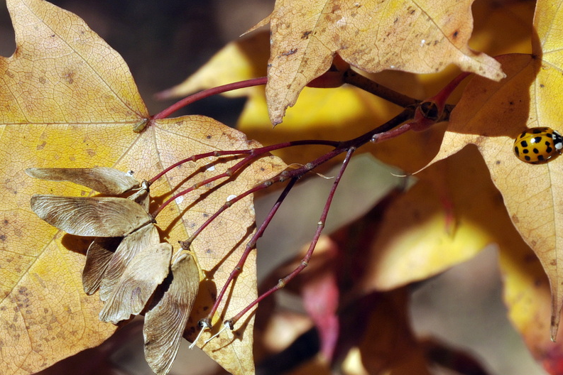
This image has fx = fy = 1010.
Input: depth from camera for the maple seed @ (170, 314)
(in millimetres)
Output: Its depth is about 134 millimetres.
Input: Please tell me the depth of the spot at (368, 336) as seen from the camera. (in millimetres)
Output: It's about 191 millimetres away.
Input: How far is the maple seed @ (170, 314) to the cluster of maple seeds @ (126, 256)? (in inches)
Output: Just about 0.4 inches.
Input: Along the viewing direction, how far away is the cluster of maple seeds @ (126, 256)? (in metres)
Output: Maybe 0.134 metres.
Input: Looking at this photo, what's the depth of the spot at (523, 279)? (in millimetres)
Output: Approximately 171 millimetres.
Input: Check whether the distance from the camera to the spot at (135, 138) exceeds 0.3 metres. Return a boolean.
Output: false
